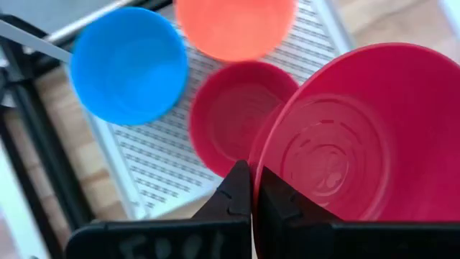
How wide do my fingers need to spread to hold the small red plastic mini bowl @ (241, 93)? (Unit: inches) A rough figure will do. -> 4 inches
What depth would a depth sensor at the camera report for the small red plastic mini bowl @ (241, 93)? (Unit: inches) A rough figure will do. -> 10 inches
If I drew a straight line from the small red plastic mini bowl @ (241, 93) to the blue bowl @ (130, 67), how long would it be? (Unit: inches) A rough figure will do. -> 5 inches
